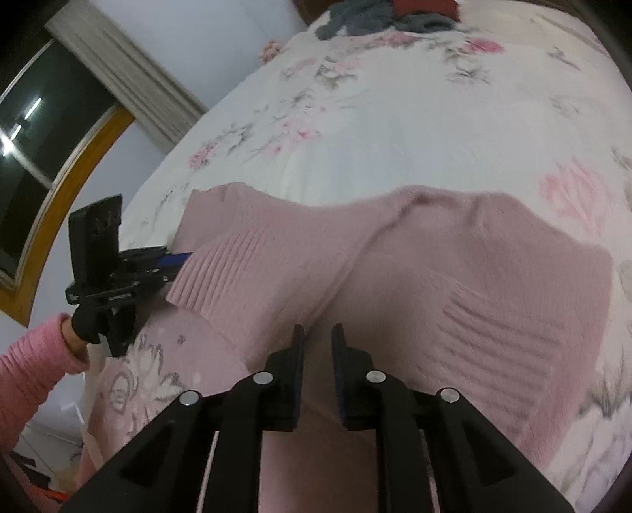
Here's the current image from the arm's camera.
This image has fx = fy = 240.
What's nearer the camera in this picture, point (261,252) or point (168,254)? Point (261,252)
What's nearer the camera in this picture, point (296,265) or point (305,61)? Point (296,265)
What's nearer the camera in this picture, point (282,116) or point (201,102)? Point (282,116)
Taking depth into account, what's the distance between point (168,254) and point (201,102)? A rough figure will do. ~1.38 m
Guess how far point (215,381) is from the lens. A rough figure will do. ~0.18 m
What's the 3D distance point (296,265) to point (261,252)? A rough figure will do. ~0.04 m
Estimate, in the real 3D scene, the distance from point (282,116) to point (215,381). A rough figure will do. ~0.47 m
